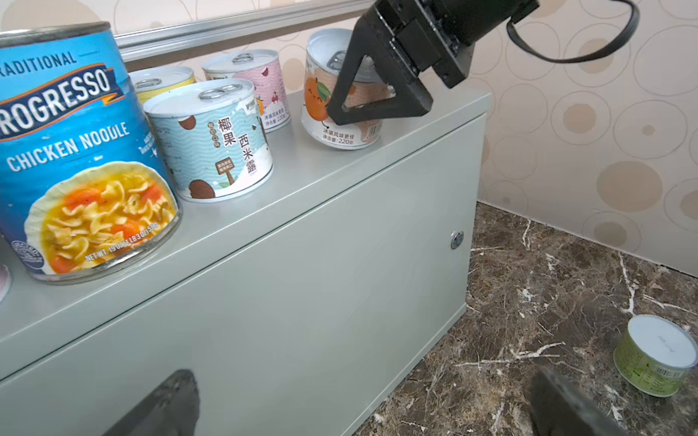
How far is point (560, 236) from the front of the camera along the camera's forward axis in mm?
687

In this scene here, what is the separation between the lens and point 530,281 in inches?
23.95

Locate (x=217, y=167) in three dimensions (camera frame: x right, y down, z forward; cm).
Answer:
(-8.8, -3.3, 23.3)

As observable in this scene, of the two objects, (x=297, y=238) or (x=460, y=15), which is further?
(x=297, y=238)

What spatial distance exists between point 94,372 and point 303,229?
0.478 feet

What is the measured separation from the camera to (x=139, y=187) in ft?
0.628

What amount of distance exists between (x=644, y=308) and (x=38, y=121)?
75.2 centimetres

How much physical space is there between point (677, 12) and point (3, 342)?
0.832m

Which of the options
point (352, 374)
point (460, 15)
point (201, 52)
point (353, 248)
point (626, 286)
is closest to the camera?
point (460, 15)

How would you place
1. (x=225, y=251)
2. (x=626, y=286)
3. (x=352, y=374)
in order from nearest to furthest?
1. (x=225, y=251)
2. (x=352, y=374)
3. (x=626, y=286)

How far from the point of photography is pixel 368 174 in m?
0.291

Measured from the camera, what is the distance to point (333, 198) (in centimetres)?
27.6

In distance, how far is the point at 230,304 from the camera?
0.248 m

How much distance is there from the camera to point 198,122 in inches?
8.48

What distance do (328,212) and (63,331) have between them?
6.70 inches

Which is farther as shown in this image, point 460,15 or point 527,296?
point 527,296

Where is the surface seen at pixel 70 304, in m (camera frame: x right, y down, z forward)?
(-0.141, 0.040, 0.182)

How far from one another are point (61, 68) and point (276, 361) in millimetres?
243

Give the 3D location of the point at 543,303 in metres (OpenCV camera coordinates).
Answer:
(0.334, 0.135, 0.570)

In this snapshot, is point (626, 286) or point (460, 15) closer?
point (460, 15)

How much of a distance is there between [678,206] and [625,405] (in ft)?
1.289

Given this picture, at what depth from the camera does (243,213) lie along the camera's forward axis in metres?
0.230

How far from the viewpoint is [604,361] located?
483mm
